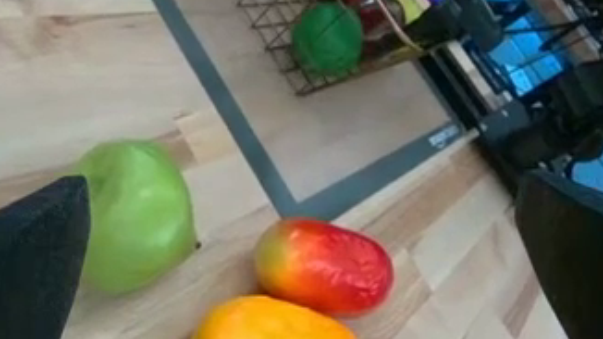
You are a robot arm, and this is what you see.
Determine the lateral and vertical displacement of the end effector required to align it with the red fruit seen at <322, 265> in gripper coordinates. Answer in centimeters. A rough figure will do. right: 3 centimeters and down: 16 centimeters
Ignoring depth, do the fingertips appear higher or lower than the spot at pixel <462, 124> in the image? lower
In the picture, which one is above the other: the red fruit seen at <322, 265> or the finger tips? the finger tips
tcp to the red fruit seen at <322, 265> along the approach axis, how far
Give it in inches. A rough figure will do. 8 inches
